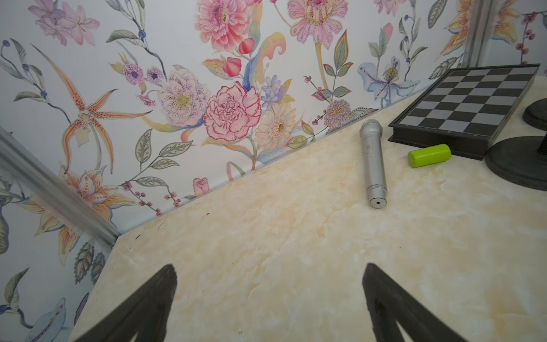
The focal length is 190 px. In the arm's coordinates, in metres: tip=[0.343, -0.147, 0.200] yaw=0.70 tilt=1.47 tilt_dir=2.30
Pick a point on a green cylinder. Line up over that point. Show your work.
Green cylinder: at (437, 153)
Where the gripper would land: below the picture
Error right in the picture: about 0.263 m
Error up in the picture: about 0.245 m
Picture right, in the arm's axes = (cos(yaw), sin(yaw)) = (cos(0.70), sin(0.70)) = (0.765, 0.644)
Picture up, in the arm's axes = (-sin(yaw), cos(yaw)) = (-0.644, 0.765)
Move = error right * picture right + error up * picture up = 0.263 * (0.765, 0.644) + 0.245 * (-0.644, 0.765) = (0.043, 0.357) m
Target = tip + move = (0.343, -0.147) + (0.043, 0.357) = (0.386, 0.210) m
Length of the move = sqrt(0.043^2 + 0.357^2) = 0.360 m
Already lined up (within 0.02 m)? 0.360 >= 0.02, so no
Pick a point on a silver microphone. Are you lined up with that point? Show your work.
Silver microphone: at (371, 128)
Where the gripper would land: below the picture
Error right in the picture: about 0.196 m
Error up in the picture: about 0.357 m
Picture right, in the arm's axes = (cos(yaw), sin(yaw)) = (cos(0.70), sin(0.70)) = (0.765, 0.644)
Picture up, in the arm's axes = (-sin(yaw), cos(yaw)) = (-0.644, 0.765)
Move = error right * picture right + error up * picture up = 0.196 * (0.765, 0.644) + 0.357 * (-0.644, 0.765) = (-0.080, 0.399) m
Target = tip + move = (0.343, -0.147) + (-0.080, 0.399) = (0.263, 0.252) m
Length of the move = sqrt((-0.080)^2 + 0.399^2) = 0.407 m
Lined up (within 0.02 m)? 0.407 >= 0.02, so no
